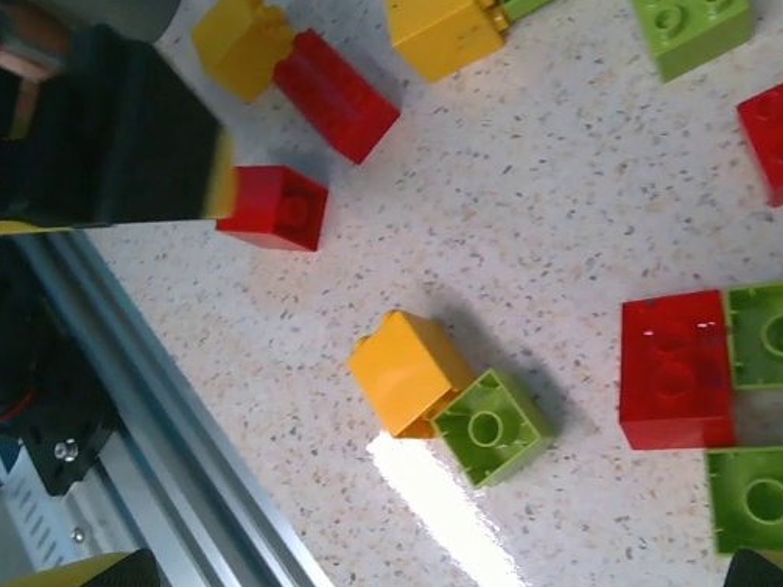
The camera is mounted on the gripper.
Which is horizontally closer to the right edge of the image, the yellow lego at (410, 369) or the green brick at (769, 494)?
the green brick
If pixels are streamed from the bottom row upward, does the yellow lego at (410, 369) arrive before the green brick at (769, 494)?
no
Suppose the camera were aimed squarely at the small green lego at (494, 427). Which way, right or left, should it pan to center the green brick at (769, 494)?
right
